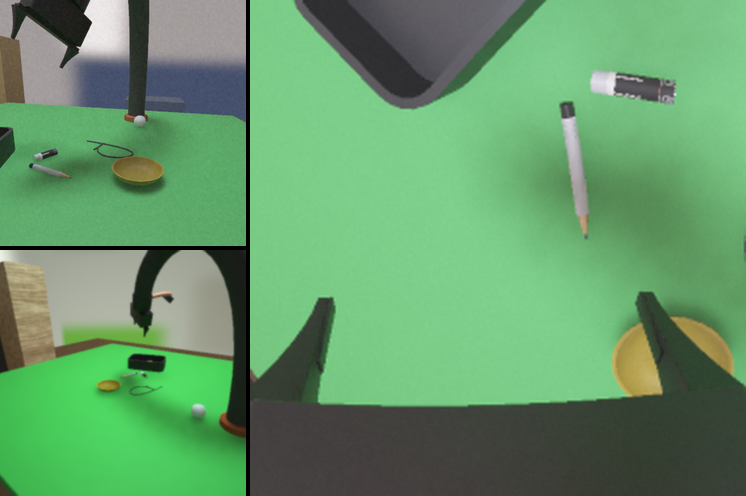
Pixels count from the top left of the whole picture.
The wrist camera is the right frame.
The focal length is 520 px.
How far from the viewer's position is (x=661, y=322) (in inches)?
5.52

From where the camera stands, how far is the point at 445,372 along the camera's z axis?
0.48 meters

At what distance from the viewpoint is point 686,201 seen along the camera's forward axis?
1.054 feet

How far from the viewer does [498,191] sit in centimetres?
36.9

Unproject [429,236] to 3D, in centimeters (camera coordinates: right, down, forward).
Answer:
(-5.4, -0.9, 41.1)

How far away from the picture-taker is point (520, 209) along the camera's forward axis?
0.37m

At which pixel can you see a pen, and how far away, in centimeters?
[575,162], 32.8 centimeters

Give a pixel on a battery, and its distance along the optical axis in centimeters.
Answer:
[634,86], 28.6 centimeters

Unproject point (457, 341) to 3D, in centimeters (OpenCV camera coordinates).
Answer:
(-3.6, 8.3, 45.6)

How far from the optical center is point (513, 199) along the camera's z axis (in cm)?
36.8

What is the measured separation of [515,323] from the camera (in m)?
0.42

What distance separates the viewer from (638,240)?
0.35 metres
